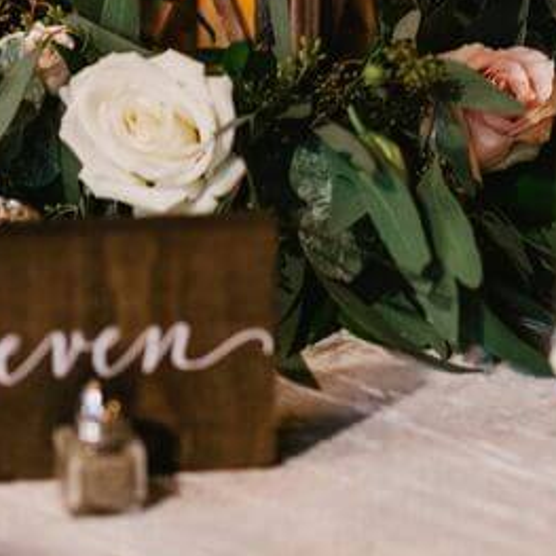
<question>is the small glass salt shaker at (100, 457) thinner than 0.02 metres across
A: No
B: Yes</question>
<answer>A: No</answer>
<question>Camera distance of the small glass salt shaker at (100, 457)?
A: 0.68 metres
B: 0.33 metres
C: 1.42 metres</question>
<answer>C: 1.42 metres</answer>
<question>So how long's the small glass salt shaker at (100, 457)?
A: 0.06 metres
B: 0.03 metres</question>
<answer>A: 0.06 metres</answer>
